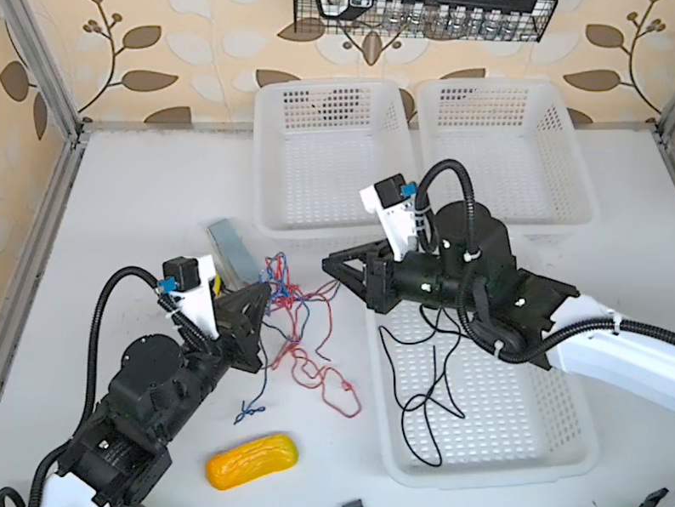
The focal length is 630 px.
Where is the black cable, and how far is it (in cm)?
(441, 462), 81.5 cm
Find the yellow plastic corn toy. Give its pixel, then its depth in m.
(232, 466), 0.794 m
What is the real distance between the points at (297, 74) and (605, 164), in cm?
60.5
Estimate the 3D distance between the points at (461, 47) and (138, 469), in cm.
85.8
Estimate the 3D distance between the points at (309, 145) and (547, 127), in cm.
44.1
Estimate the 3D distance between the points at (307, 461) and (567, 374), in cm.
41.7
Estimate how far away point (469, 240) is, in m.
0.58
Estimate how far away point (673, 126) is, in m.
1.22
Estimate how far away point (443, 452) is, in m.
0.83
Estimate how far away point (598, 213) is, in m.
0.97
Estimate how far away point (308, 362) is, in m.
0.87
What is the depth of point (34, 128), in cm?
114.8
